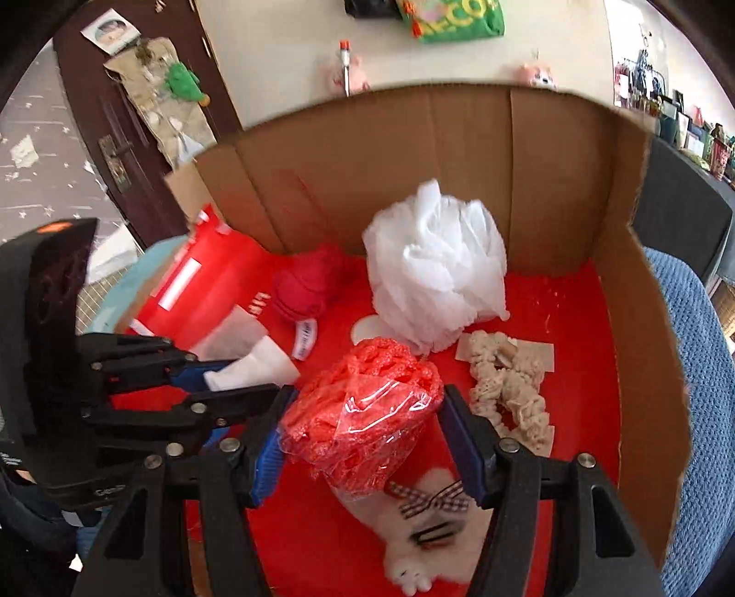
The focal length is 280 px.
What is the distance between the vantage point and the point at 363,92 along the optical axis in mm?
129

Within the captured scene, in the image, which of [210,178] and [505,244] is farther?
[210,178]

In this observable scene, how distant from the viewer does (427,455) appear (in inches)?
5.17

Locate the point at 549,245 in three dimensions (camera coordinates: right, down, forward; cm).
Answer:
(12.8, -5.2, 16.4)

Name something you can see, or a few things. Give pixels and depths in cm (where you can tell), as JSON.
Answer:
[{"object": "white wad", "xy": [257, 367], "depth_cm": 14.3}, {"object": "beige scrunchie", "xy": [510, 391], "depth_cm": 12.2}, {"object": "white mesh pouf", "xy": [437, 280]}, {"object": "white plush toy", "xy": [426, 527], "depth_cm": 9.9}]

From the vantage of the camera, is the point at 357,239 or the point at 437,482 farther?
the point at 357,239

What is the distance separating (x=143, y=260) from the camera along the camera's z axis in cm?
45.5

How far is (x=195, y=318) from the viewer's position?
0.225 m

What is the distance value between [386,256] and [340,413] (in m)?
0.095

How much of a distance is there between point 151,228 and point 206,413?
3.857 ft

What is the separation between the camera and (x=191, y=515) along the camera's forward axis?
119mm

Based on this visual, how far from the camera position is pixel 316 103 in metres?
0.142

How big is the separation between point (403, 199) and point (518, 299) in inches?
4.27

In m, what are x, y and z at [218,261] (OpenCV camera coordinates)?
(-0.152, -0.059, 0.253)

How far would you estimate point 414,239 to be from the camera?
14.6cm

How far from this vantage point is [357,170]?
0.178m

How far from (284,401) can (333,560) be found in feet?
0.303
